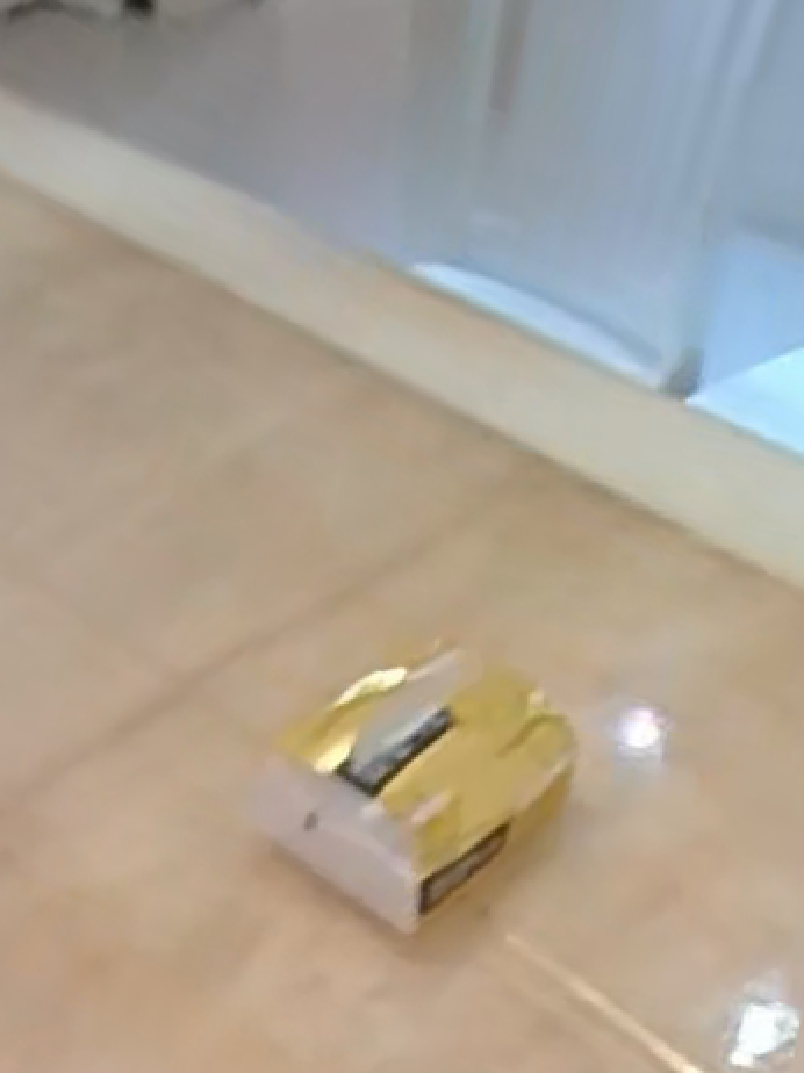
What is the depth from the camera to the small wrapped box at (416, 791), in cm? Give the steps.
Opposite edges: (312, 872), (528, 680)
Actual size parallel to the image plane ≈ 13.4 cm
Size in pixels = √((528 - 312)² + (872 - 680)²) = 289 px
Focal length ≈ 1660 px
Depth = focal length · actual size / size in pixels = 1660 · 13.4 / 289 = 77.0 cm
